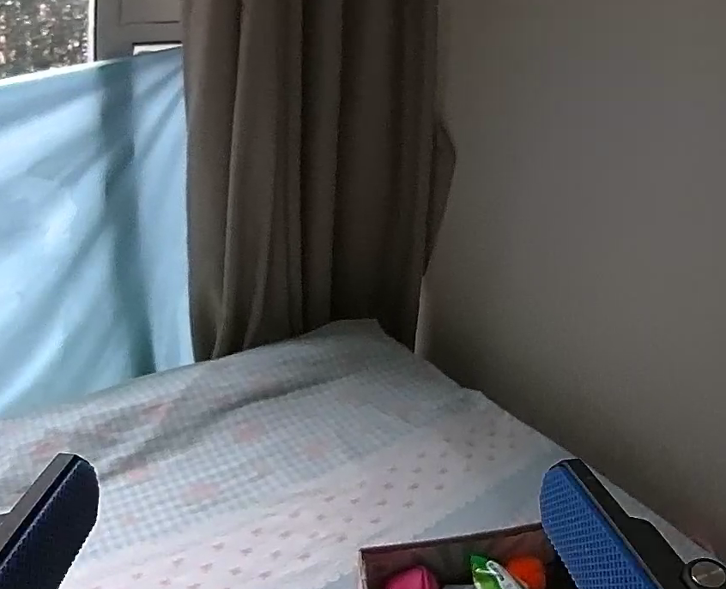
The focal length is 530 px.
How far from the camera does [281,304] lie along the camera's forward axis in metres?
1.126

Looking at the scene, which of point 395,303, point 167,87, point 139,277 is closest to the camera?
point 167,87

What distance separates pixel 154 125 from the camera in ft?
3.296

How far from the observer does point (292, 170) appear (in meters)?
1.017

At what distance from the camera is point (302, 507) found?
2.363 feet

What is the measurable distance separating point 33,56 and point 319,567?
41.40 inches

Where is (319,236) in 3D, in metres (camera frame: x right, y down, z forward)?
(-0.093, -0.127, 1.135)

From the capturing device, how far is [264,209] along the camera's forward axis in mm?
997

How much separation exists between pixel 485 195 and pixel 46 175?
0.894 m

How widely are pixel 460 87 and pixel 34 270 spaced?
38.30 inches

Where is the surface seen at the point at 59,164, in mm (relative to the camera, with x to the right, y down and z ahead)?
(-602, -269, 911)

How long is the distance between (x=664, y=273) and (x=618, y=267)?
0.090 m

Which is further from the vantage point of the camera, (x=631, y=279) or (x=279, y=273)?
(x=279, y=273)

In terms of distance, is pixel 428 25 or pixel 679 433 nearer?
pixel 679 433

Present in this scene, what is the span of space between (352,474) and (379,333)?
423 millimetres

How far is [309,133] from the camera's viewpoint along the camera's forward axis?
3.390 feet

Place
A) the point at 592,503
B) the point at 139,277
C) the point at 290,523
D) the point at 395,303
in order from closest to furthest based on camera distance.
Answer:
1. the point at 592,503
2. the point at 290,523
3. the point at 139,277
4. the point at 395,303

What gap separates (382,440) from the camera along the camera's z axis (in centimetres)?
86.5

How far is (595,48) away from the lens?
2.514ft

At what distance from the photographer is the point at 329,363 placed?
1026 millimetres

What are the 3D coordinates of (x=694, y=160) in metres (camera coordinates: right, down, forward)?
(0.508, -0.206, 0.672)

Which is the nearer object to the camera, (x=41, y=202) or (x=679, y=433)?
(x=679, y=433)

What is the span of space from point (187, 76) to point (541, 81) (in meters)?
0.649
